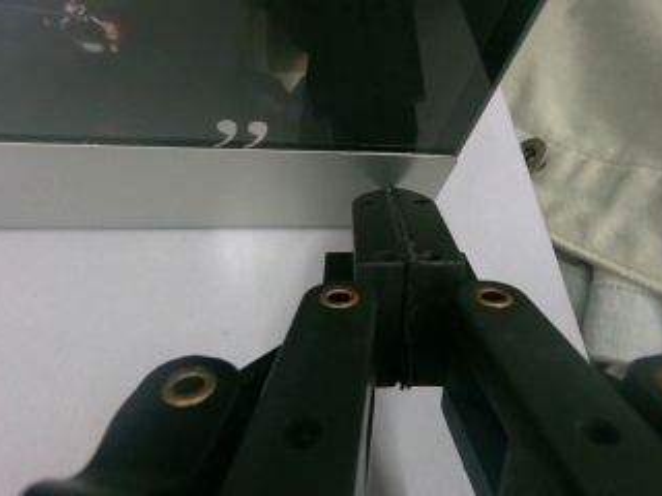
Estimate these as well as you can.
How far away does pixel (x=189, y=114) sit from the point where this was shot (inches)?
3.0 inches

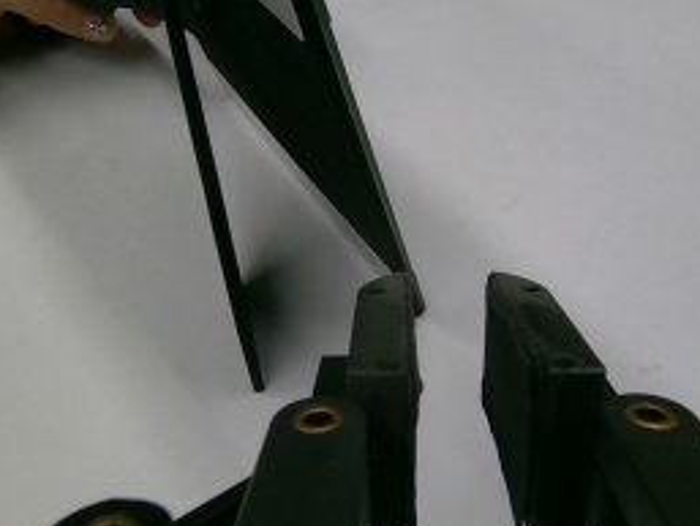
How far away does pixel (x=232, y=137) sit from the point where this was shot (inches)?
11.4 inches

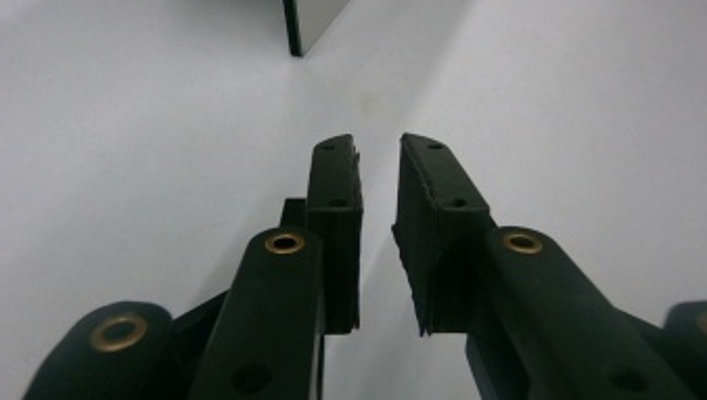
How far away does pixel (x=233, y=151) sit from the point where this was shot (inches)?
5.8 inches

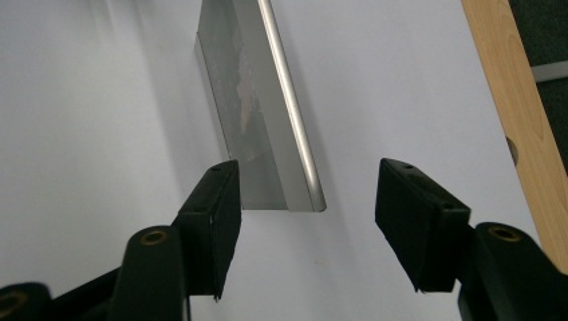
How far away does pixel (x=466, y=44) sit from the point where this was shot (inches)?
13.1 inches

